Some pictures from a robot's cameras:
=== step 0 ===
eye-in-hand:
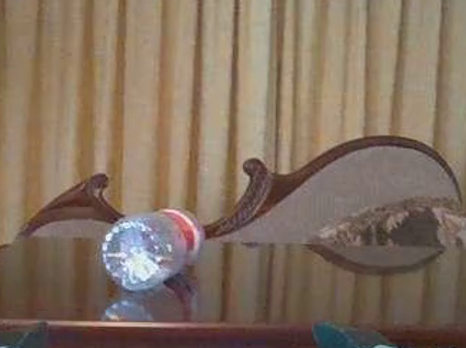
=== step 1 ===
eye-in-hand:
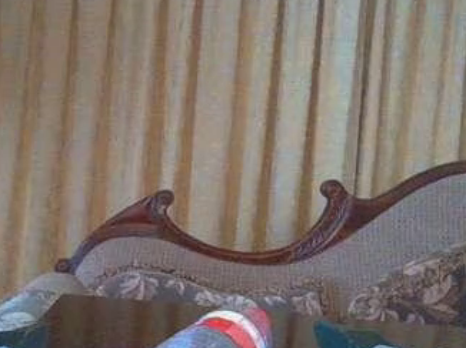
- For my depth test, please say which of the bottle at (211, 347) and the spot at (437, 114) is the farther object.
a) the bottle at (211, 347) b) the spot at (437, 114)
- b
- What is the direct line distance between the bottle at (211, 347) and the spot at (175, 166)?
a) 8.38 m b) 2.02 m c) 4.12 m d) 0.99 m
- b
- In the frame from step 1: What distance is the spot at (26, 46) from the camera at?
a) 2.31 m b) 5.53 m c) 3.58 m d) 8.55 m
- a
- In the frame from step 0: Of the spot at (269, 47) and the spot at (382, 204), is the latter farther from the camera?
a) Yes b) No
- b
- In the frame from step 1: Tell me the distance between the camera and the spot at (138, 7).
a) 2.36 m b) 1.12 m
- a
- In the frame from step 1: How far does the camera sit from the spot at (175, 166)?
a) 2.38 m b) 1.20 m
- a
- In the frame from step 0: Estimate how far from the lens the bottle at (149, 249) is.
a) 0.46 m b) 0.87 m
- a
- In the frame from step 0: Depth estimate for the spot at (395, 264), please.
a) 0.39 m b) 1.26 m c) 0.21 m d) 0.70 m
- d
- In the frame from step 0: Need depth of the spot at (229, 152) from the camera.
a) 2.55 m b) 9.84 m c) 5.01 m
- a
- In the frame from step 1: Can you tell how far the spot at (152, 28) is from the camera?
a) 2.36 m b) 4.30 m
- a
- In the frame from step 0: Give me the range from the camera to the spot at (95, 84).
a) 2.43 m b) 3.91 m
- a
